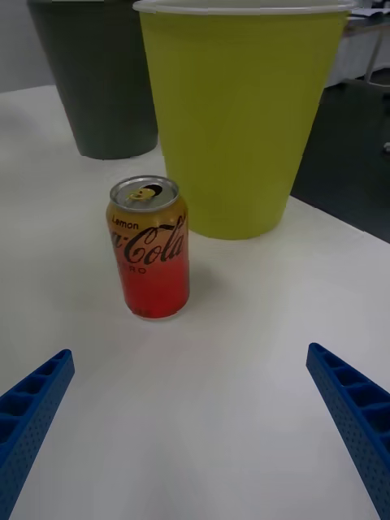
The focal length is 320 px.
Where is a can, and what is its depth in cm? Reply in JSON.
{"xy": [148, 228], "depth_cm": 23.4}
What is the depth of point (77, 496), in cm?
20.2
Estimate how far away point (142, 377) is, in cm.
26.5
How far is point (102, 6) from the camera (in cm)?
41.6
